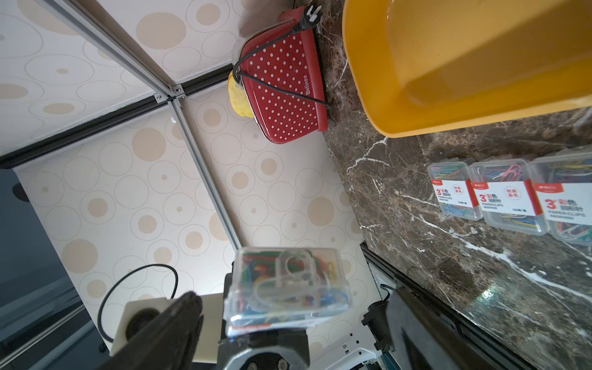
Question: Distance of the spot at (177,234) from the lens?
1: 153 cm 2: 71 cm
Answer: 2

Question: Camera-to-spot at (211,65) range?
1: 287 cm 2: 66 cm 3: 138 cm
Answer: 2

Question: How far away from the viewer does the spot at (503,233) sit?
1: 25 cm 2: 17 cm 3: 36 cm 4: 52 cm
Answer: 1

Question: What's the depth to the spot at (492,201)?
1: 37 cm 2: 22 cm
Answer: 2

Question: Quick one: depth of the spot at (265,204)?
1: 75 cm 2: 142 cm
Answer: 1

